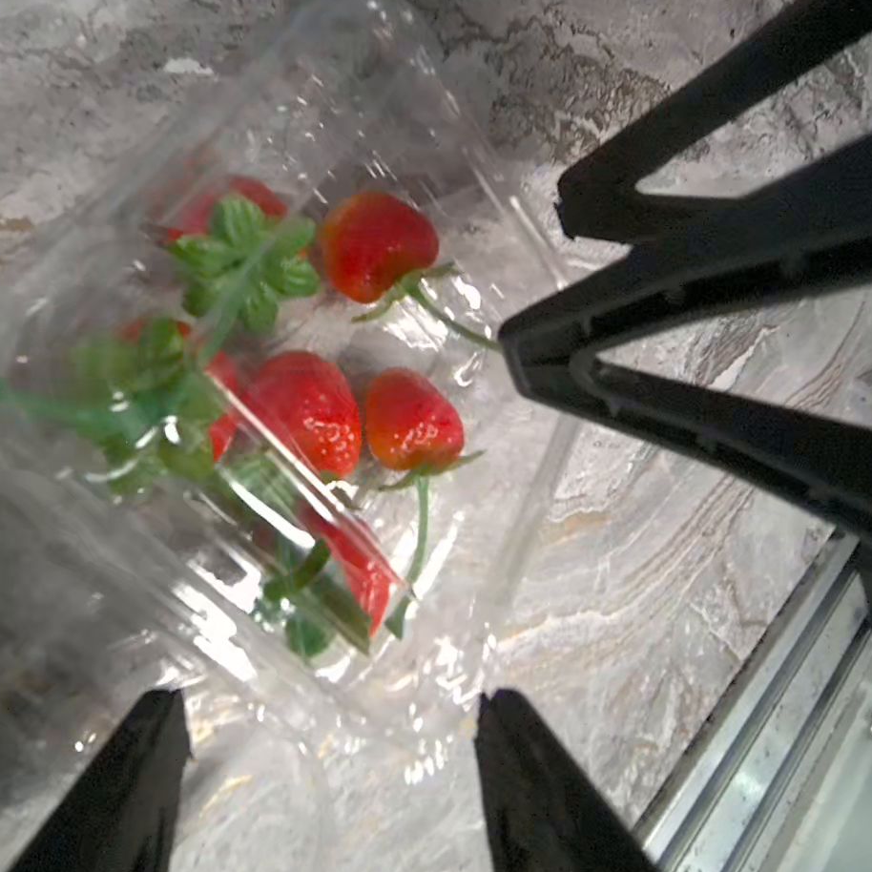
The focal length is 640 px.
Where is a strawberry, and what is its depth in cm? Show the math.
Location: (303, 398)
Edge pixels: (285, 441), (345, 379)
Apparent size = sqrt((345 - 285)^2 + (441 - 379)^2) = 86 px
Real size: about 1.7 cm
Depth = focal length * real size / apparent size = 640 * 1.7 / 86 = 12.7 cm
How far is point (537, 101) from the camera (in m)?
0.198
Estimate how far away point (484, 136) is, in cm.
18.5
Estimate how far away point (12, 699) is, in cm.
11.7
